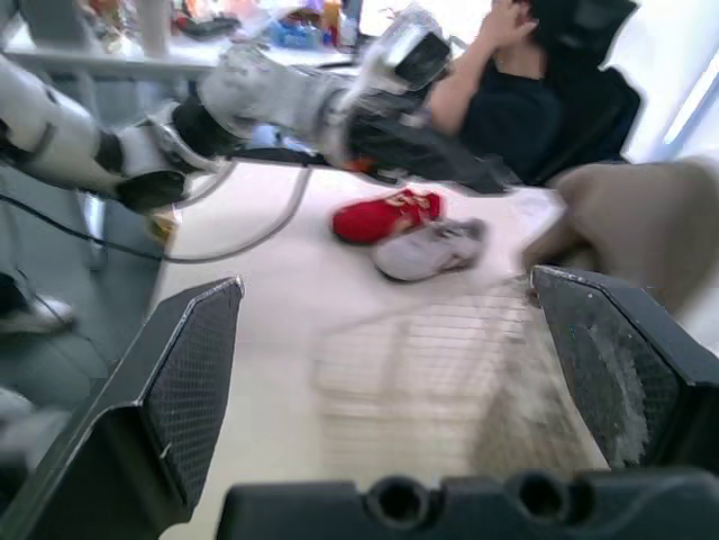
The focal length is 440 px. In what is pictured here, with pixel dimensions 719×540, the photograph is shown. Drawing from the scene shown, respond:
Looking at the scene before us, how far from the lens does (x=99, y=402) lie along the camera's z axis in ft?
0.190

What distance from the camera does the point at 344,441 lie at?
0.401 metres

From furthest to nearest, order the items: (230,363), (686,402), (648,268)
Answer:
(648,268)
(230,363)
(686,402)

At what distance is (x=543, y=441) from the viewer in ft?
0.965

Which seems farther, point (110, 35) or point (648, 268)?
point (110, 35)

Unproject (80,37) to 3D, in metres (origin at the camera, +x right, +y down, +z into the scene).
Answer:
(-0.695, -0.571, 1.073)

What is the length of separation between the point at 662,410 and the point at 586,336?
0.020 metres

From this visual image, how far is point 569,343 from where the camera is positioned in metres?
0.087

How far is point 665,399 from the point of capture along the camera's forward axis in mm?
61

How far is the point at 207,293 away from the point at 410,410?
1.274ft

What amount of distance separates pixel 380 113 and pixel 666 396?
0.275 metres

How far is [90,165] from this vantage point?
1.185 feet

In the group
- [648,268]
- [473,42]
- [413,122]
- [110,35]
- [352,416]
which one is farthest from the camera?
[110,35]

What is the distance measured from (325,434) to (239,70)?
322 mm

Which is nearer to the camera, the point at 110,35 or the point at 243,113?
the point at 243,113

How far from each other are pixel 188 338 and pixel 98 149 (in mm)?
365

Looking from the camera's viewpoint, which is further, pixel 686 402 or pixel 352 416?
pixel 352 416

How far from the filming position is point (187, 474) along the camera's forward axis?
69 millimetres

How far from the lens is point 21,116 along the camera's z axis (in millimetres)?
310

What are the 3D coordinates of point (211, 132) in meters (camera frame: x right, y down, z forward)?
(-0.129, -0.118, 0.376)

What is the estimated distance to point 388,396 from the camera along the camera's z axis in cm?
44.5

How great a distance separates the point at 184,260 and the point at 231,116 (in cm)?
22.8

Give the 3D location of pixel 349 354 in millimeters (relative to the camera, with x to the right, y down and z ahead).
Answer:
(-12, 93, 476)
